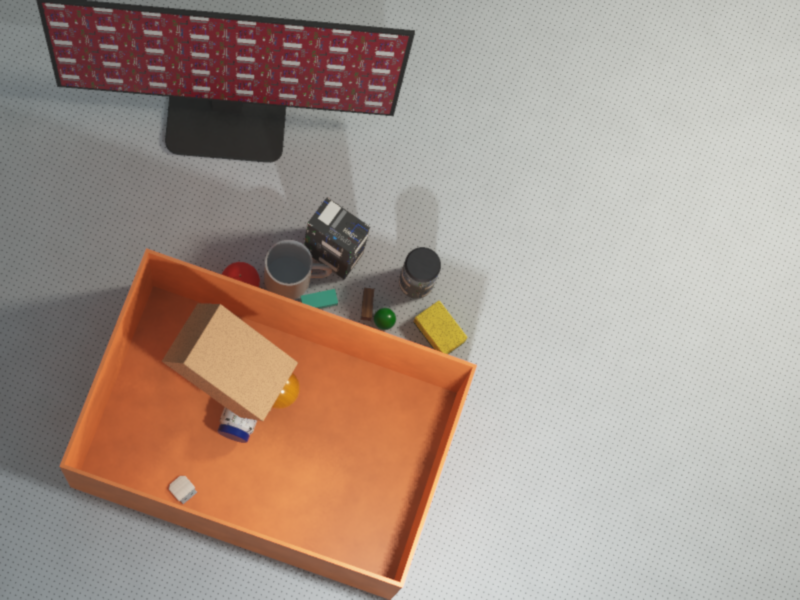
How far does the camera sit from the plug located at (182, 489)? [feet] -> 10.4
I want to know how far the monitor located at (225, 69) is from the camera. [feet] -> 10.3
Along the viewing direction, how far away is point (589, 303)? [feet] -> 11.0
